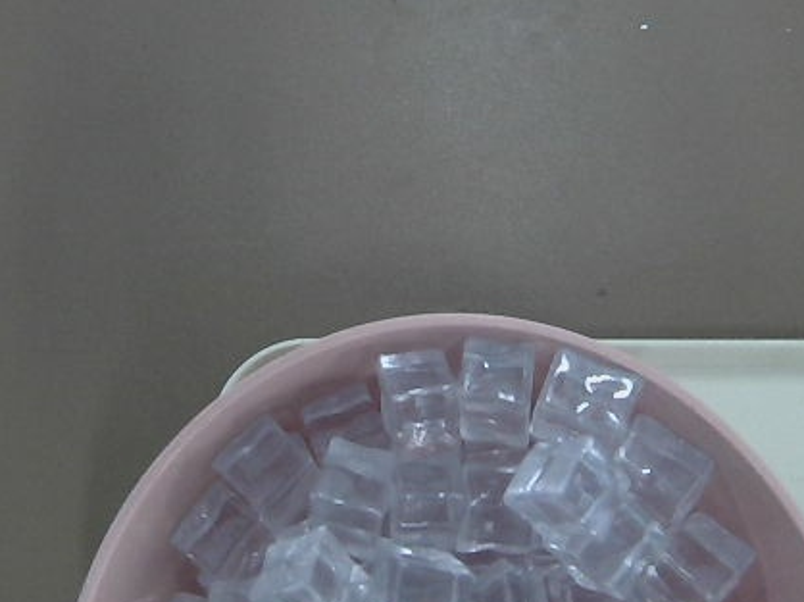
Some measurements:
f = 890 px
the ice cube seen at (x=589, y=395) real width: 2.4 centimeters.
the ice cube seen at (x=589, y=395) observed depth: 24.5 centimeters.
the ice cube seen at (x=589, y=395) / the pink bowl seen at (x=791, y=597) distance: 7.6 centimeters.
